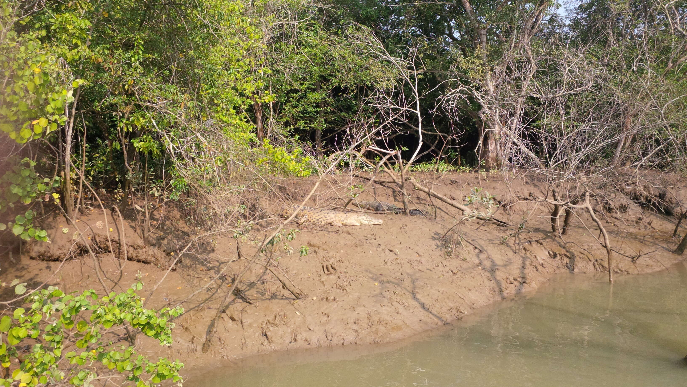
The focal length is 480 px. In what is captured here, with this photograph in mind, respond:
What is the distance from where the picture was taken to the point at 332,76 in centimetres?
1213

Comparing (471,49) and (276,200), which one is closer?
(276,200)

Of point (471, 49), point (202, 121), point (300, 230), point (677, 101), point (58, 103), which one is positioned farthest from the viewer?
point (471, 49)

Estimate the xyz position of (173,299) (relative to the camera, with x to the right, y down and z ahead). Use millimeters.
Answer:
(-1973, 1233, 5602)

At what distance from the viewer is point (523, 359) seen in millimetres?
5109

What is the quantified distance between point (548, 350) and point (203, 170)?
4.29m

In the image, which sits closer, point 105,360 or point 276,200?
point 105,360

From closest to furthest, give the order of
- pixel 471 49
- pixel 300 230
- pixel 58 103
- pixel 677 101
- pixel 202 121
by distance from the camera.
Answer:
pixel 58 103
pixel 202 121
pixel 300 230
pixel 677 101
pixel 471 49

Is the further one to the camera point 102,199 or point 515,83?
point 515,83

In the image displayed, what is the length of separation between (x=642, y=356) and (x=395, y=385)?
2763 millimetres

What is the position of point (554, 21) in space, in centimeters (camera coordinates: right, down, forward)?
(521, -423, 1188)

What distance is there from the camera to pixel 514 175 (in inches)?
333

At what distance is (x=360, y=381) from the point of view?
15.5ft

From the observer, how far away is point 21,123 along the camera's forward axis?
333 centimetres

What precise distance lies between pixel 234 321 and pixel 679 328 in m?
5.43

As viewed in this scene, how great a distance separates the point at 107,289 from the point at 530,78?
7.20 meters

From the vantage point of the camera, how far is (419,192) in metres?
9.70

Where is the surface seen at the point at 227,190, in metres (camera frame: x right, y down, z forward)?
(-1.37, -0.03, 5.66)

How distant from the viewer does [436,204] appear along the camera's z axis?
939 centimetres

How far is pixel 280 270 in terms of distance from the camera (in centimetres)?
567

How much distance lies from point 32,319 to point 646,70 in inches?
425

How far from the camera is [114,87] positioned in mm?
5184

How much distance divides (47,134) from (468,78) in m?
10.3
